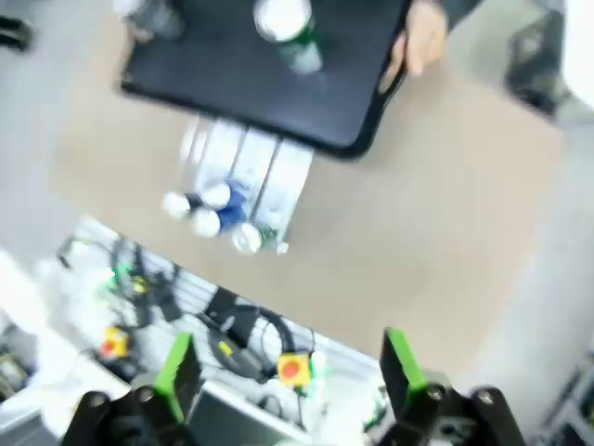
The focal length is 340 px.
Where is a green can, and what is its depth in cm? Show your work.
Pixel: (252, 237)
Edge pixels: (255, 223), (255, 253)
Size in the image = 253 - 223 = 30 px
Actual size ≈ 4.8 cm
Depth = focal length · actual size / size in the image = 340 · 4.8 / 30 = 54.4 cm
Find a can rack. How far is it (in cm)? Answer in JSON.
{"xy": [221, 149], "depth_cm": 66.6}
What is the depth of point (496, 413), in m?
0.075
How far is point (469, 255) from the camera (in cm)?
60.9
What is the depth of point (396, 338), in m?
0.120
